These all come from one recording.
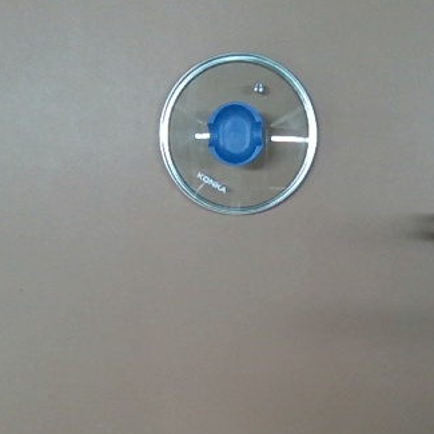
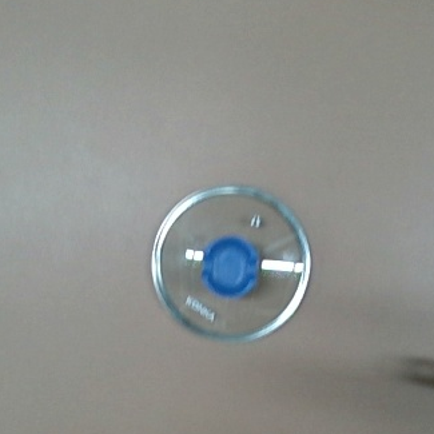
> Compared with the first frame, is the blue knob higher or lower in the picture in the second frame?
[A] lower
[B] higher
[A]
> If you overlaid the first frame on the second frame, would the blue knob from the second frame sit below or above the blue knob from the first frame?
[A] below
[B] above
[A]
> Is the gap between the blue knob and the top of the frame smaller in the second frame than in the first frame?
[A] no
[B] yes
[A]
